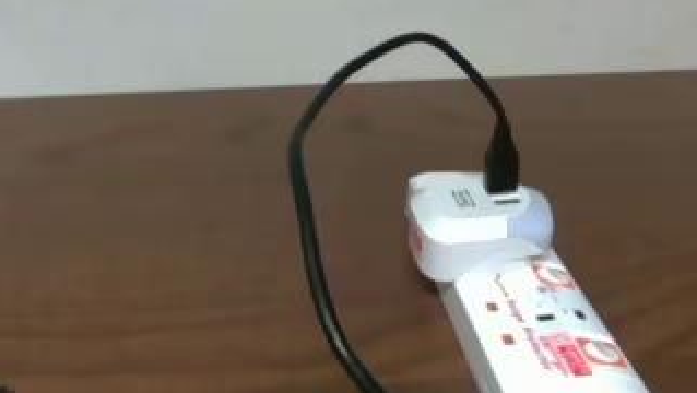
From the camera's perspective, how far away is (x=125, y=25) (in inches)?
22.12

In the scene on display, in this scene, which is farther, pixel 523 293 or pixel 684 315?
pixel 684 315

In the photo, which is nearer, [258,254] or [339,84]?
[258,254]

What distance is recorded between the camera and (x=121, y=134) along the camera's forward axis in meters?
0.53

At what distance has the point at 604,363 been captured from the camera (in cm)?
29.4

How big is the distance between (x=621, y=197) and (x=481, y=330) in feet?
0.64

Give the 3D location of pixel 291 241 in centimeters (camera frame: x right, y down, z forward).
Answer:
(-3.3, 2.6, 41.4)

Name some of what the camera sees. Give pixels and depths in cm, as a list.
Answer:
- socket (549, 356): 29.9 cm

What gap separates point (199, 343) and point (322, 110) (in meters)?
0.27

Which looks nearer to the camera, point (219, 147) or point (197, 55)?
point (219, 147)

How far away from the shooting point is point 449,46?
601 mm

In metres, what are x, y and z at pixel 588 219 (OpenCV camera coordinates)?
(0.148, 0.014, 0.438)

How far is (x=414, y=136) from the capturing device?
1.738 feet

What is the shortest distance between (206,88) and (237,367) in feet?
1.08

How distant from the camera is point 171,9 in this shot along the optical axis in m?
0.56

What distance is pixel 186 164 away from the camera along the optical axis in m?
0.49

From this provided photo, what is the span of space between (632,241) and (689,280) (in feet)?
0.14

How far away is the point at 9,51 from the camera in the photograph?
21.96 inches
